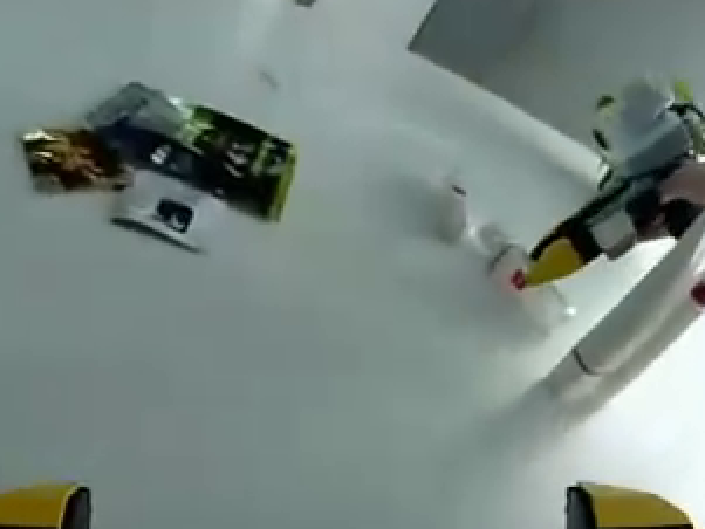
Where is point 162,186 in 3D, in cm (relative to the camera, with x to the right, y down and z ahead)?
(-12.0, -5.0, 29.6)

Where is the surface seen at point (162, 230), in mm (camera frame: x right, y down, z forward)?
(-107, -19, 266)

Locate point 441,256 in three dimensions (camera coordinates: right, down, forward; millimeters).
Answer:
(75, -7, 414)

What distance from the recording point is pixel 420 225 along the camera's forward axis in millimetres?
437

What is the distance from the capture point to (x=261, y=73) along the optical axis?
0.544 metres

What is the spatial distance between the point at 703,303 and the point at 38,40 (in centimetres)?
61.1

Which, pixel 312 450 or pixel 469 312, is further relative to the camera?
pixel 469 312

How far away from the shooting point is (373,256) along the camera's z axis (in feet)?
1.183

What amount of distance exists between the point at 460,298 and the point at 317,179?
15.2 centimetres

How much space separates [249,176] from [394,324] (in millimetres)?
150

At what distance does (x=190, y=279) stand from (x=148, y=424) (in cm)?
9.2

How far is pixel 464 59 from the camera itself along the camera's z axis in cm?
340.8

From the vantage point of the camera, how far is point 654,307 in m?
0.290

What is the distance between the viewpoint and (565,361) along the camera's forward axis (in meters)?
0.341

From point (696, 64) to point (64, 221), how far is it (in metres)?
2.948

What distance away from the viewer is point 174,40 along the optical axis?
1.661 ft

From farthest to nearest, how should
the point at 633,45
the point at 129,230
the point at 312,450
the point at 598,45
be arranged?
the point at 598,45 → the point at 633,45 → the point at 129,230 → the point at 312,450

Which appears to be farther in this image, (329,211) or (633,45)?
(633,45)

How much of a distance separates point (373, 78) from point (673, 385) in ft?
2.088

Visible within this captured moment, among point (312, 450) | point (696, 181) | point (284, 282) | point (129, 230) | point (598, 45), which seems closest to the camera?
point (312, 450)

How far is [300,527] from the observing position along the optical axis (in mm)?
180

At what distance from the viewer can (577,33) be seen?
266.6cm

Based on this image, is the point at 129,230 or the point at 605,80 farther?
the point at 605,80
